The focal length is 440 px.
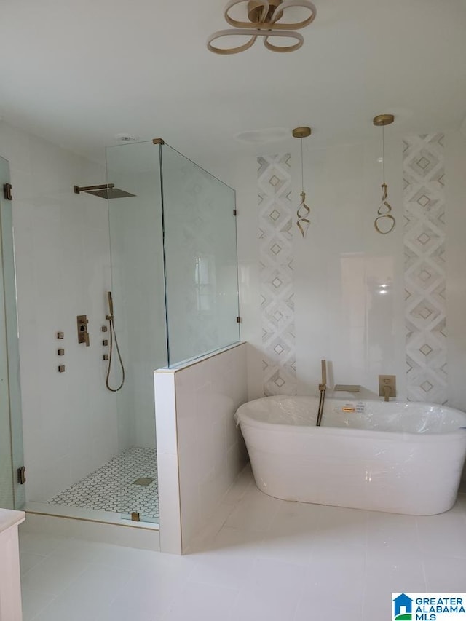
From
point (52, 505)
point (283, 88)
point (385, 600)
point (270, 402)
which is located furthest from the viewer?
point (270, 402)

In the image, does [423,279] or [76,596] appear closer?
[76,596]

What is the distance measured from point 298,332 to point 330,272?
0.57 metres

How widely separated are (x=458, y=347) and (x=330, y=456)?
4.39 feet

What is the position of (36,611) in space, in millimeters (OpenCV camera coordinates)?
(-937, 1435, 2105)

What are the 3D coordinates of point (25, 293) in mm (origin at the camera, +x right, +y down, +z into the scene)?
(-1420, -115, 3033)

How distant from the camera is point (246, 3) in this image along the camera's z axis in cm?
177

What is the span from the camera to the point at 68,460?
11.1ft

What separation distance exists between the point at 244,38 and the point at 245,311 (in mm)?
2297

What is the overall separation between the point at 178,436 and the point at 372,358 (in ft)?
5.90

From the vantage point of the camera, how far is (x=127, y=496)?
292 cm

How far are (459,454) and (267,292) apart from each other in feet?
6.19

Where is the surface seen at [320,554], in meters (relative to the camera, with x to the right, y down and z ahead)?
(0.49, 1.38, 2.50)

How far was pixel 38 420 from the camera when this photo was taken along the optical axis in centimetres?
313

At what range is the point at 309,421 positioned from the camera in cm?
363

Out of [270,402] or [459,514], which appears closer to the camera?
[459,514]

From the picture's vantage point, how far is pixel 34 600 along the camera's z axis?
86.1 inches

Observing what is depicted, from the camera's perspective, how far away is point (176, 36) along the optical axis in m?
1.97

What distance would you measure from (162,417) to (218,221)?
167 centimetres

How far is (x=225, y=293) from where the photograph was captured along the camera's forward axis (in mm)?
3686

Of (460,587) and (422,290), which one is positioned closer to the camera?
(460,587)

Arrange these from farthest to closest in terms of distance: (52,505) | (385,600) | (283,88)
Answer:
(52,505), (283,88), (385,600)

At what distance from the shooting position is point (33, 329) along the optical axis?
310 centimetres
